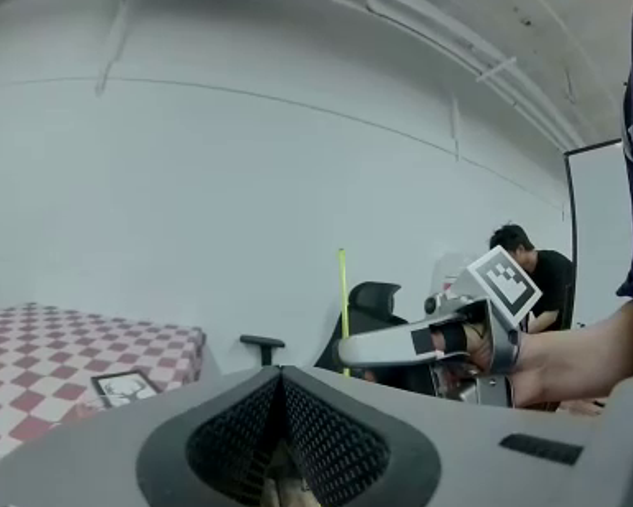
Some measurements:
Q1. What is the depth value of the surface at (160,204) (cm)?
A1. 110.9

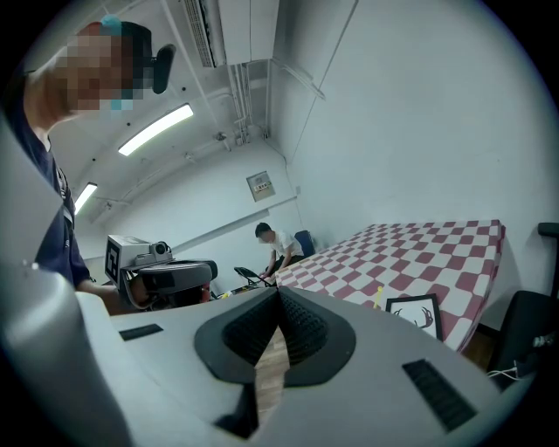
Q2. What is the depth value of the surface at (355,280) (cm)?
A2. 50.7

